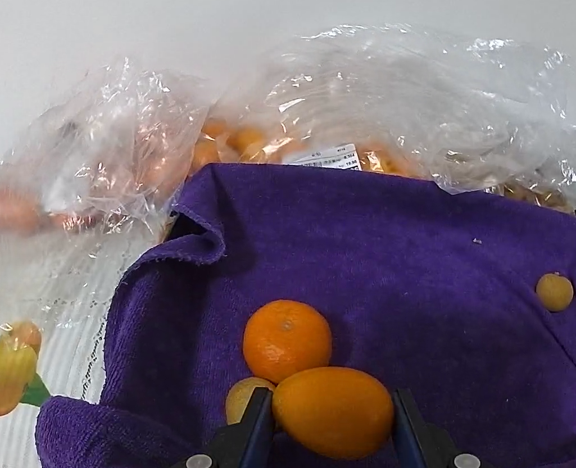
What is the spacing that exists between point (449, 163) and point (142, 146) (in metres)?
0.228

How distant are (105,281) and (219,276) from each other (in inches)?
3.09

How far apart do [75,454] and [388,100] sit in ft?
1.009

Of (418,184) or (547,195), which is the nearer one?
(418,184)

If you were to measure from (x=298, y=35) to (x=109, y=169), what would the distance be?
0.637ft

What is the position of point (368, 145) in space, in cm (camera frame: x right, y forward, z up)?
(6.1, 26.3, 7.2)

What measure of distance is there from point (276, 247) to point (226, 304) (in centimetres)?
5.4

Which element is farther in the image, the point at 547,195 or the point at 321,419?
the point at 547,195

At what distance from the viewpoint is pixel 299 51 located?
0.913ft

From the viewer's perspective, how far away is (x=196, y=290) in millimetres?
180

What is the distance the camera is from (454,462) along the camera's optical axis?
6.2cm

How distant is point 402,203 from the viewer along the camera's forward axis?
0.778 ft

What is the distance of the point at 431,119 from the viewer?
0.267m

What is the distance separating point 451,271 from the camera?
8.25 inches

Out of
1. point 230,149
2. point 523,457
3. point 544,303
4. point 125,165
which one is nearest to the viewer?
point 523,457

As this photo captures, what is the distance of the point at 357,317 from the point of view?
0.177 meters

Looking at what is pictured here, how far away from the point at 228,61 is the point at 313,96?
3.75 inches

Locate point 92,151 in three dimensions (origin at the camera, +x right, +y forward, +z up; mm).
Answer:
(-144, 223, 67)

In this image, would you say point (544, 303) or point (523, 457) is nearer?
point (523, 457)

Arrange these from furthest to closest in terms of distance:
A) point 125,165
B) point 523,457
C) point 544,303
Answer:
point 125,165 > point 544,303 > point 523,457

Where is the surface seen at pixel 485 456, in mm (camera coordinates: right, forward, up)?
(89, 114, -98)

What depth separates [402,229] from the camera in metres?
0.238

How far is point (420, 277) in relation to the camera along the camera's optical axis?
8.00 inches
